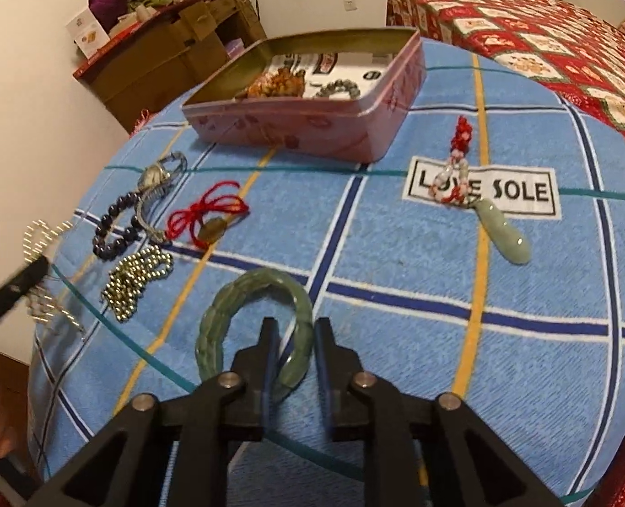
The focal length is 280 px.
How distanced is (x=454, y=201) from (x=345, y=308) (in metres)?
0.085

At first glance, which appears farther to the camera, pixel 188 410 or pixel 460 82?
pixel 460 82

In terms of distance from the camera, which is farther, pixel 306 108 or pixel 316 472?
pixel 306 108

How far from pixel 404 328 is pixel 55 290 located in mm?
335

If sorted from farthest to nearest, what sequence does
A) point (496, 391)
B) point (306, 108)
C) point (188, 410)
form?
point (306, 108)
point (496, 391)
point (188, 410)

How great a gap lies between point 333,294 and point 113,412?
156 mm

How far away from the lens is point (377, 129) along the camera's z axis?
6.23 inches

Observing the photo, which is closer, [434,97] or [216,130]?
[434,97]

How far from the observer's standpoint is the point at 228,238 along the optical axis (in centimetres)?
17.7

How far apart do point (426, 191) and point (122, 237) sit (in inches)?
9.64

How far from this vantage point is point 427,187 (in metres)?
0.152

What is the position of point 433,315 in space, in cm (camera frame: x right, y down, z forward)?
(5.4, 2.7, 11.4)

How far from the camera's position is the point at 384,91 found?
150 millimetres

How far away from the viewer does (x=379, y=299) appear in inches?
5.00

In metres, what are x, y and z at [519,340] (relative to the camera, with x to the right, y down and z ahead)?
(0.090, 0.037, 0.092)

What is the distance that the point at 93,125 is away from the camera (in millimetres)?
944

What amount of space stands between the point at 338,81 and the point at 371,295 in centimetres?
20.3

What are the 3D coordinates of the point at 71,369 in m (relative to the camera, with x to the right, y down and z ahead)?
(-0.191, 0.094, 0.147)

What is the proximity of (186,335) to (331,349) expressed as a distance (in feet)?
0.305

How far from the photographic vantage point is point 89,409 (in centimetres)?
12.4

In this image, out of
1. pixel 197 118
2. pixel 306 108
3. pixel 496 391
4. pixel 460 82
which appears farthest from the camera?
pixel 197 118

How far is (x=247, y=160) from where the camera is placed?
0.716 feet

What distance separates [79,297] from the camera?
7.57 inches
